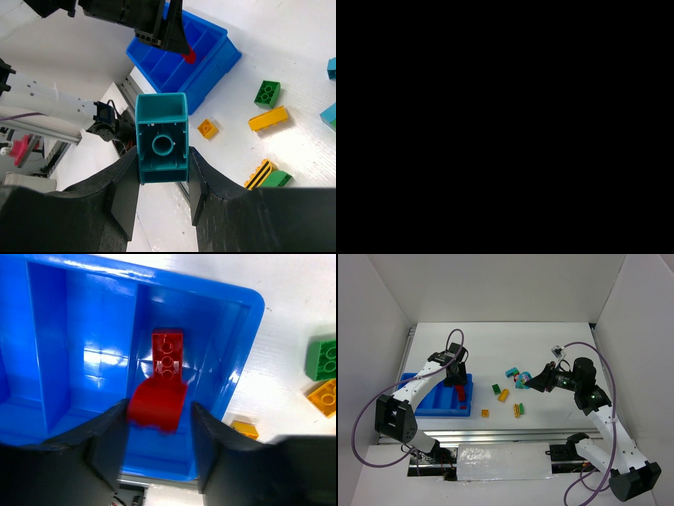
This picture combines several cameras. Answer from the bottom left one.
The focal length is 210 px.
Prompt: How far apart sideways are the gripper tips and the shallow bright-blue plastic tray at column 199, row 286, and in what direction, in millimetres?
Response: Close to 26 millimetres to the right.

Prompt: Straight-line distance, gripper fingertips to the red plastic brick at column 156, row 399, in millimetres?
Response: Around 12 millimetres to the red plastic brick at column 156, row 399.

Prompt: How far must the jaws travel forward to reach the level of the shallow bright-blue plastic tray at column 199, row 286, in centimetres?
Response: 5.1 centimetres more.

